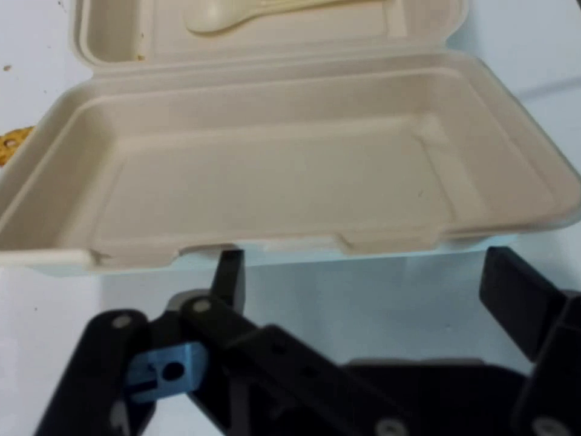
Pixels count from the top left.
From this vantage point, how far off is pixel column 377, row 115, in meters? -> Estimated at 0.253 meters.
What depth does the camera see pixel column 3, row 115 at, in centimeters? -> It's about 31.9 centimeters away.
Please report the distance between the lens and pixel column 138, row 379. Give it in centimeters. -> It's 9.9 centimeters away.
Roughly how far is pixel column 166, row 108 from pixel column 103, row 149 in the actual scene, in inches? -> Best guess: 1.7 inches.
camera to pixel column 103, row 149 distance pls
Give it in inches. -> Estimated at 9.8 inches.
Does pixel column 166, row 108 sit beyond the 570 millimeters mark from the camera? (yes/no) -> No
